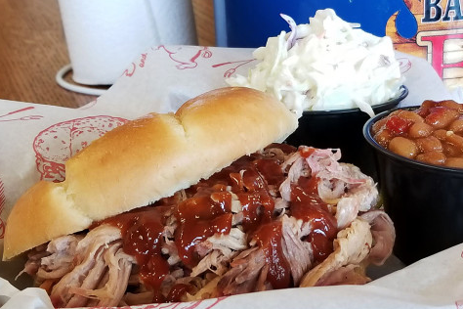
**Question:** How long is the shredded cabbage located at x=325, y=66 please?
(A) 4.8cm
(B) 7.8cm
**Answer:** (B)

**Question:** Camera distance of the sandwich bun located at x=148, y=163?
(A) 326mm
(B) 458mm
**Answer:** (A)

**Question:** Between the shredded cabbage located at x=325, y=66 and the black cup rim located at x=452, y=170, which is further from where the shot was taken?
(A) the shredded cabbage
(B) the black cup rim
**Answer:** (A)

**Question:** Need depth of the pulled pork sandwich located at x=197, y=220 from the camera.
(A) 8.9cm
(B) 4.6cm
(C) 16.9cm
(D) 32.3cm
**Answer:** (D)

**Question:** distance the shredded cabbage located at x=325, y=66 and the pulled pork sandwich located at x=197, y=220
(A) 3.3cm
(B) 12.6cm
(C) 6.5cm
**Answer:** (B)

